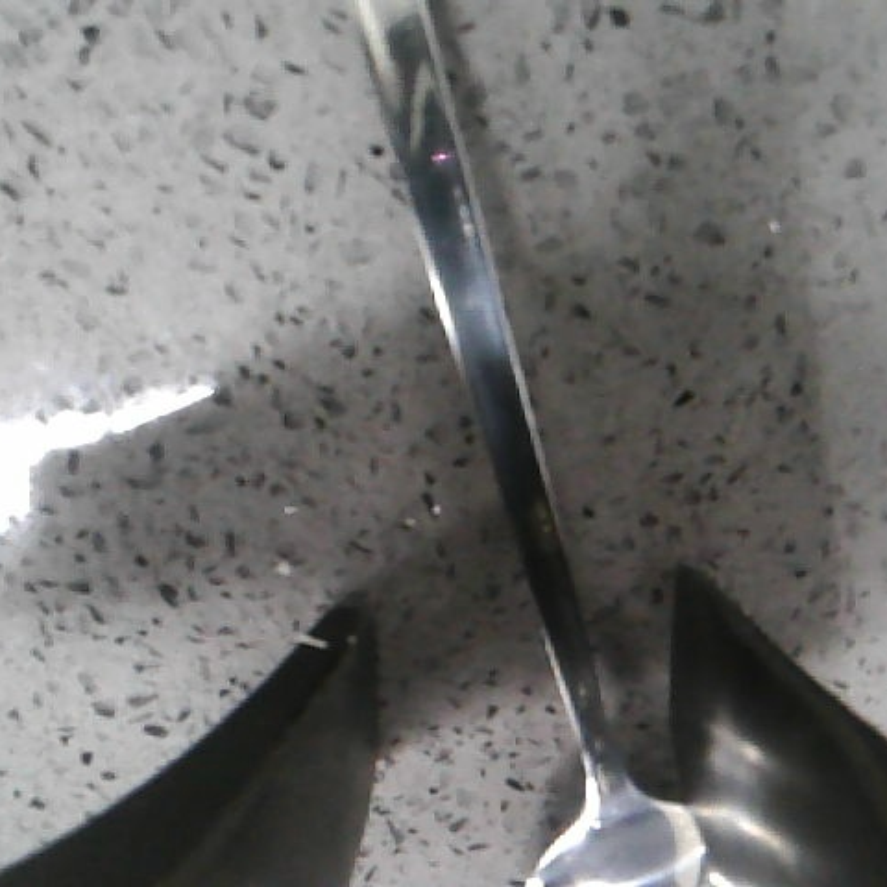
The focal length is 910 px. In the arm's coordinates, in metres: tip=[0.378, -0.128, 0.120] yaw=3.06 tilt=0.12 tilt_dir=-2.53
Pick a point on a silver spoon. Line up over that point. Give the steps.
Silver spoon: at (632, 839)
Where the gripper would land: (524, 630)
Offset right in the picture: about 0.016 m
Offset up in the picture: about -0.038 m
Picture right, in the arm's axes = (cos(yaw), sin(yaw)) = (cos(3.06), sin(3.06)) = (-0.997, 0.082)
Picture up, in the arm's axes = (-sin(yaw), cos(yaw)) = (-0.082, -0.997)
Move = offset right * picture right + offset up * picture up = 0.016 * (-0.997, 0.082) + (-0.038) * (-0.082, -0.997) = (-0.013, 0.039) m
New position = tip + move = (0.378, -0.128) + (-0.013, 0.039) = (0.365, -0.089) m
Distance to move = sqrt((-0.013)^2 + 0.039^2) = 0.041 m
Lined up already (within 0.02 m)? 0.041 >= 0.02, so no
